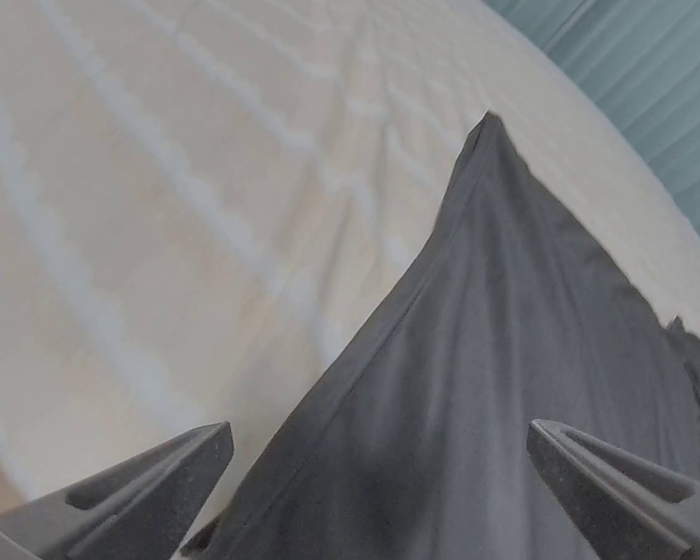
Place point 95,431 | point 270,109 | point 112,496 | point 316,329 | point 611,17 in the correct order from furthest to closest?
point 611,17 → point 270,109 → point 316,329 → point 95,431 → point 112,496

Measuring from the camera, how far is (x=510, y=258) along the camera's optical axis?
0.23m

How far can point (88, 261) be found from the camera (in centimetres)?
12.7

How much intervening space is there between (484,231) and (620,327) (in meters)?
0.19

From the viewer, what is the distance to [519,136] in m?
0.36

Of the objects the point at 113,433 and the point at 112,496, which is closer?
the point at 112,496

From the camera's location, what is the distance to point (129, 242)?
5.45 inches

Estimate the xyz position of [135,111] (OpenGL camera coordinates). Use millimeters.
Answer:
(-135, 102, -166)

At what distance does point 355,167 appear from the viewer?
211 mm

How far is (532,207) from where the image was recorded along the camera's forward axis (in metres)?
0.27

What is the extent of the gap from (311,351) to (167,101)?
0.18 meters

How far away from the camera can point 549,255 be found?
251 millimetres

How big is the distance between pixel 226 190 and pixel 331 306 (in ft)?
0.28

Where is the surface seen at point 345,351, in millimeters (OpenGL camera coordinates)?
(-2, -34, -154)

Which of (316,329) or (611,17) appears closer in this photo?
(316,329)

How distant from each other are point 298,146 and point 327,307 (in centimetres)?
11.0

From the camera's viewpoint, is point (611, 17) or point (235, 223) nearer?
point (235, 223)

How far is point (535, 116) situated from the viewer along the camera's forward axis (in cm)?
44.0

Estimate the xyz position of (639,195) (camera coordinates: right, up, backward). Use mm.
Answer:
(660, 191, -557)

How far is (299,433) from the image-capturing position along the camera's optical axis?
129mm

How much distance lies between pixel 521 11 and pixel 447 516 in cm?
169.3

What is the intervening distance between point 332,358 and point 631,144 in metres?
1.70

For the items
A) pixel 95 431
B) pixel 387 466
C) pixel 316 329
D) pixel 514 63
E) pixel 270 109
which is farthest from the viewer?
pixel 514 63
